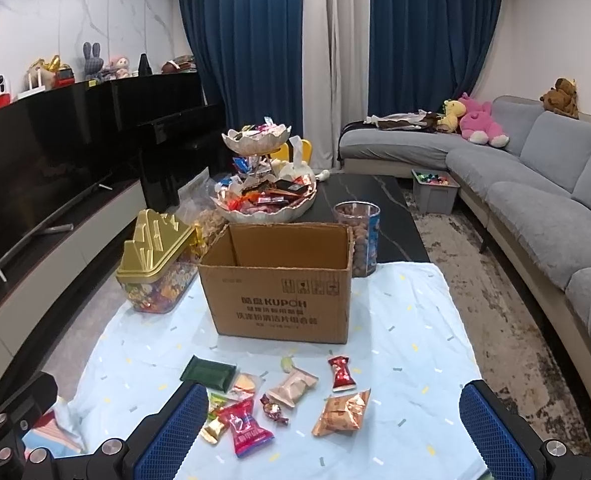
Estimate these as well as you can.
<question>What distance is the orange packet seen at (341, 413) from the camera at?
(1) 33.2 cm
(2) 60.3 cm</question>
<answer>1</answer>
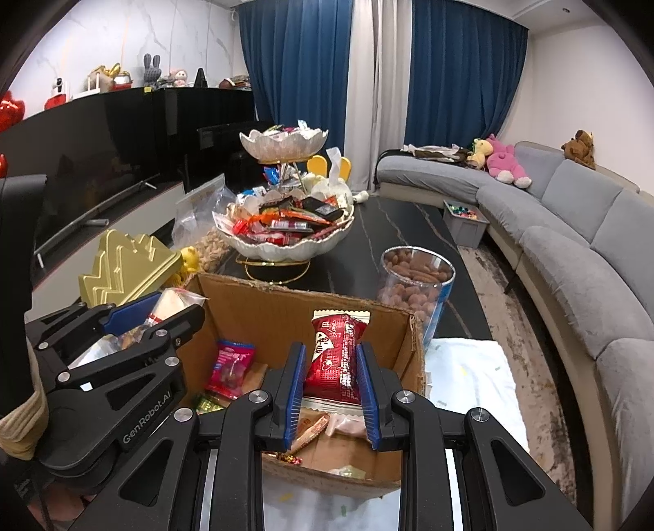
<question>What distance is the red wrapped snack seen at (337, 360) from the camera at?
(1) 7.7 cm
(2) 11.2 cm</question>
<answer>2</answer>
